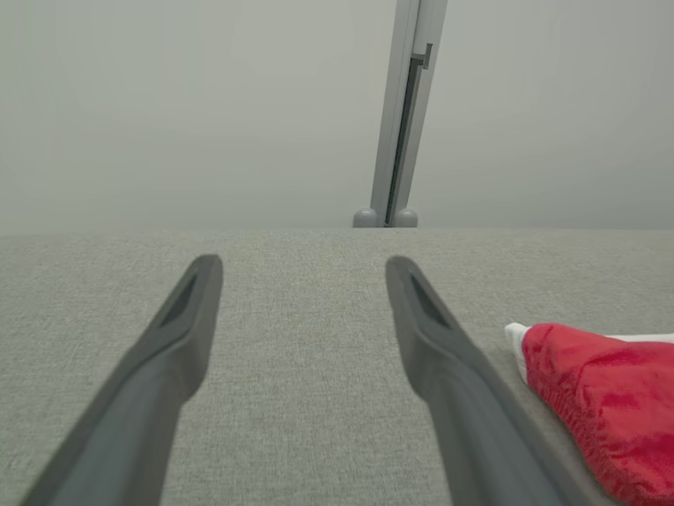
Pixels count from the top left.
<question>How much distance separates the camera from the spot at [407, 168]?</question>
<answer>That's 27.9 in.</answer>
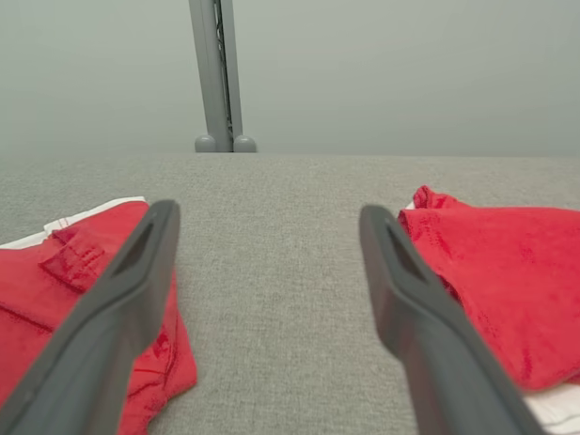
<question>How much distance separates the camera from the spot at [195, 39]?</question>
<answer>That's 27.6 in.</answer>
